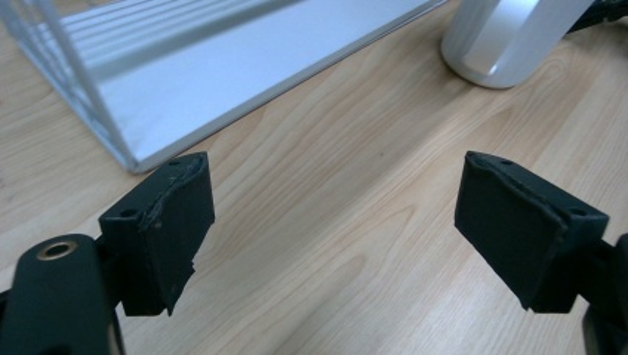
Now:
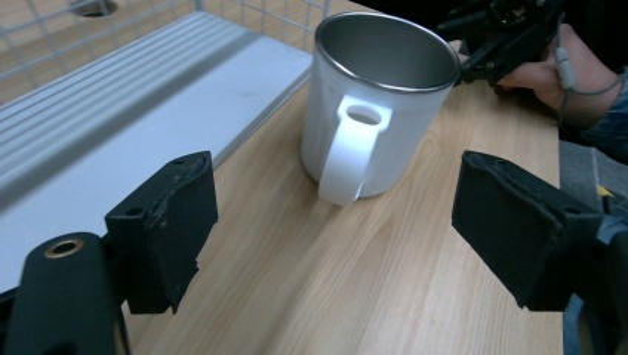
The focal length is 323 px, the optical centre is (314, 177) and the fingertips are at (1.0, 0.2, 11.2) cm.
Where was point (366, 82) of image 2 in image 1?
out of view
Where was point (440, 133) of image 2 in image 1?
[567, 63]
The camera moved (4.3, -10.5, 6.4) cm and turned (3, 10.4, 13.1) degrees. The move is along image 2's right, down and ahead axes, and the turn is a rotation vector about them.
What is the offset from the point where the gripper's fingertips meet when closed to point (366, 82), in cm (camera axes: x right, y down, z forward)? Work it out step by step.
In image 1: out of view, so can't triangulate
Depth ≈ 16.9 cm
Right of the camera = (x − centre x) × depth ÷ focal length = (366 − 314) × 16.9 ÷ 323 = 2.7 cm
Down from the camera = (y − centre y) × depth ÷ focal length = (82 − 177) × 16.9 ÷ 323 = -5.0 cm
Offset = (right, down, depth) − fingertips = (2.7, -5.0, 16.9) − (1.0, 0.2, 11.2) = (1.7, -5.2, 5.7) cm
Would closing now pinch that exact spot? no
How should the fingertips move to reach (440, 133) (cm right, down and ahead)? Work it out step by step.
In image 1: (567, 63)
Lens distortion: small
With the camera's turn undone = (567, 63) rotated by (-3, -10.4, -13.1) degrees = (455, 51)
Shift in y = 51 − 133 = -82 px
Pixels from centre = 51 − 177 = -126 px
Depth = (focal length × move down − pixels from centre × move ahead) ÷ shift = (323 × (-10.5) − (-126) × 6.4) ÷ (-82) = (-3391.5 − (-806.4)) ÷ (-82) = -2585.1 ÷ (-82) = 31.5 cm
Right of the camera = (x − centre x) × depth ÷ focal length = (440 − 314) × 31.5 ÷ 323 = 12.3 cm
Down from the camera = (y − centre y) × depth ÷ focal length = (133 − 177) × 31.5 ÷ 323 = -4.3 cm
Offset = (right, down, depth) − fingertips = (12.3, -4.3, 31.5) − (1.0, 0.2, 11.2) = (11.3, -4.5, 20.3) cm
Would closing now pinch that exact spot? no
